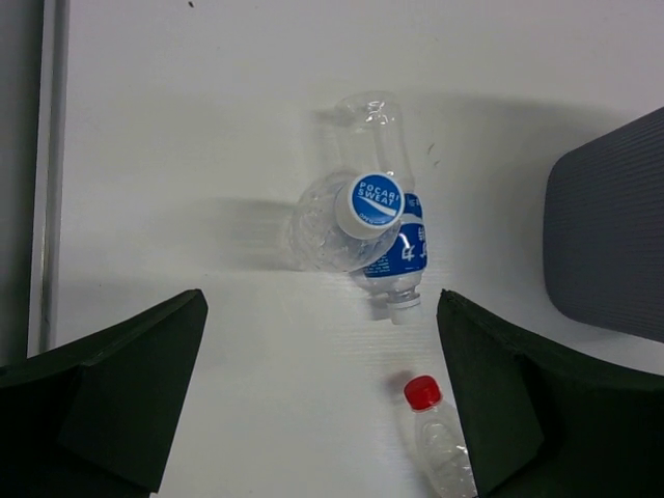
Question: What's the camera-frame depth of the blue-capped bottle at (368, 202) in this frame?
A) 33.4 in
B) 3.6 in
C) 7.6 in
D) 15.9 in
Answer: C

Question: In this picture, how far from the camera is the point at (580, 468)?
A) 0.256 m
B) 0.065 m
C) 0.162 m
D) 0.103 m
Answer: B

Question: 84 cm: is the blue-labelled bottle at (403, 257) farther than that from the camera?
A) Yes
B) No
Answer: B

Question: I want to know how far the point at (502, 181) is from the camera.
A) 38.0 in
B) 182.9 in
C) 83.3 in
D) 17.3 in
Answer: D

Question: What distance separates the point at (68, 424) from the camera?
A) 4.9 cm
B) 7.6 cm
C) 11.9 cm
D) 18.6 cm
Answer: B

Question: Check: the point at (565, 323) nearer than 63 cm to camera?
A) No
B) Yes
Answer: B

